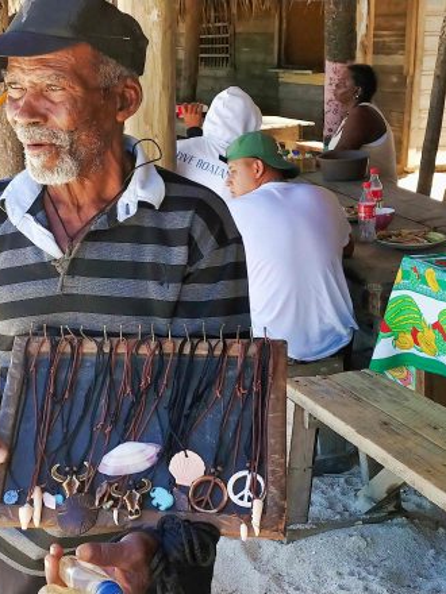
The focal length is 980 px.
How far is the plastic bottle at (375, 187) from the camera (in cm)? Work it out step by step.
Edge pixels: (375, 167), (378, 207)
Real size ≈ 19.2 cm
Size in pixels = √((378 - 375)² + (207 - 167)²) = 40 px
Distance from the camera = focal length × real size / size in pixels = 980 × 19.2 / 40 = 470.4 cm
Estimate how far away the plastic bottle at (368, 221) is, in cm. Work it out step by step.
Edge pixels: (366, 201), (367, 241)
Real size ≈ 18.3 cm
Size in pixels = √((367 - 366)² + (241 - 201)²) = 40 px
Distance from the camera = focal length × real size / size in pixels = 980 × 18.3 / 40 = 448.4 cm
